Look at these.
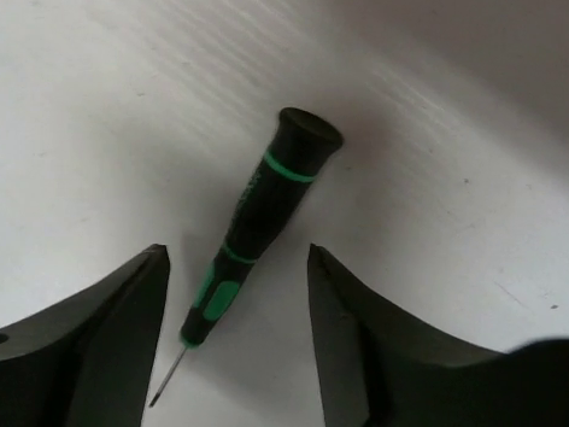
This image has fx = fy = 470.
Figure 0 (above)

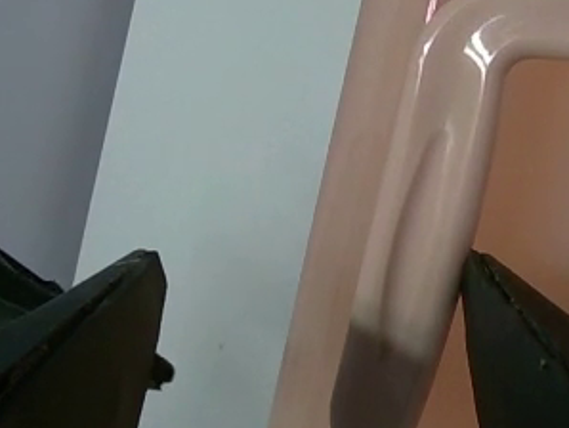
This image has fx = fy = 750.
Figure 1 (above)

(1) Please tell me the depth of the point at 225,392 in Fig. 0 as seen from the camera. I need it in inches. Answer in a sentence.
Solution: The depth of the point at 225,392 in Fig. 0 is 8 inches.
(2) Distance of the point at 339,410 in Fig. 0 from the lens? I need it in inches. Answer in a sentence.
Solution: The point at 339,410 in Fig. 0 appears at a camera distance of 4 inches.
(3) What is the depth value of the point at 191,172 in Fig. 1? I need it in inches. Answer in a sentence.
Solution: The distance between the lens and the point at 191,172 in Fig. 1 is 25 inches.
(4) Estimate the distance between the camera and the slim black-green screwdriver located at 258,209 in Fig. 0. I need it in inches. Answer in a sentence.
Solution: Along the camera's viewing axis, the slim black-green screwdriver located at 258,209 in Fig. 0 is 5 inches out.
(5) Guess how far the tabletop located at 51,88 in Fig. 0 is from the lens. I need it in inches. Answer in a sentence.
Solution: The tabletop located at 51,88 in Fig. 0 is at a depth of 6 inches.
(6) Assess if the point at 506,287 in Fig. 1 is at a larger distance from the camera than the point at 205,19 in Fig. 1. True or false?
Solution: False.
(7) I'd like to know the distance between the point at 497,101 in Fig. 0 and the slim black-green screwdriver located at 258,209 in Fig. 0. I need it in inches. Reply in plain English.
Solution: Straight-line distance, the point at 497,101 in Fig. 0 to the slim black-green screwdriver located at 258,209 in Fig. 0: 3 inches.
